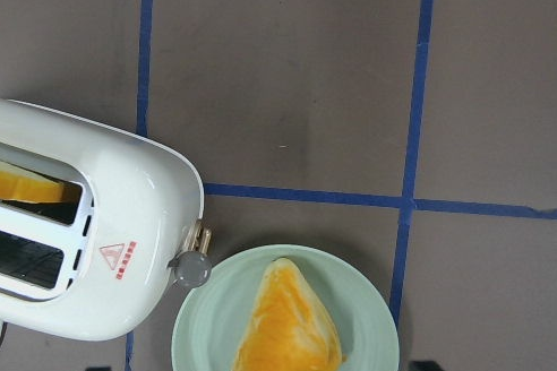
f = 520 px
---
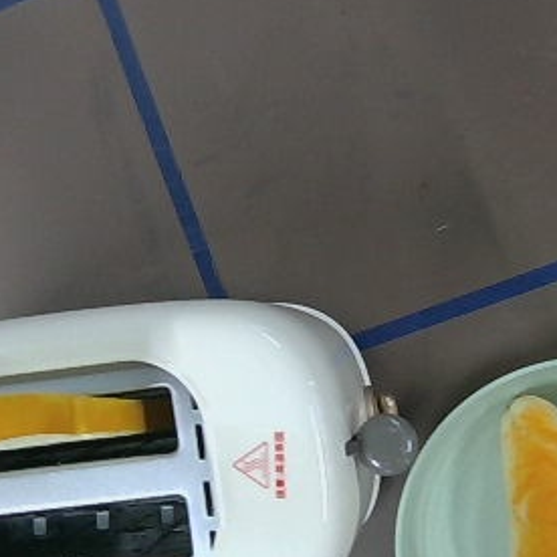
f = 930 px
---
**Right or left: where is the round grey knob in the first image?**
left

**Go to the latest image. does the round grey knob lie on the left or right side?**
right

